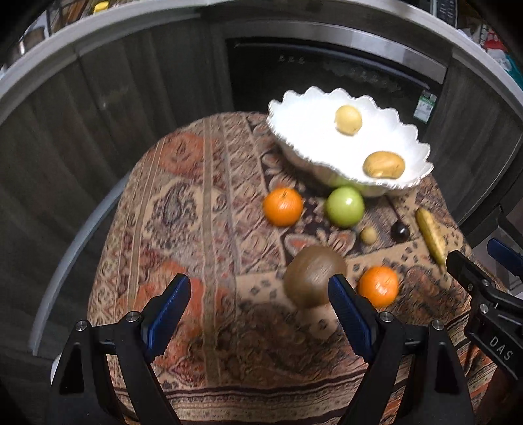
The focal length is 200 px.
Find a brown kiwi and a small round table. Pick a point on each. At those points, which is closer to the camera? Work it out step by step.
Brown kiwi: pixel (312, 277), depth ≈ 16.8 cm
Small round table: pixel (179, 229), depth ≈ 24.9 cm
Compare the depths: 16.8 < 24.9
Closer to the camera: brown kiwi
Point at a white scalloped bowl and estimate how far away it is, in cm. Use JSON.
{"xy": [295, 131], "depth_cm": 31.8}
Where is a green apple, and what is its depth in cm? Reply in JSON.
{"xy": [344, 207], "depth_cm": 21.6}
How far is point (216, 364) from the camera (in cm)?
15.9
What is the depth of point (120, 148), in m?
0.35
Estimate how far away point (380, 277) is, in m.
0.17
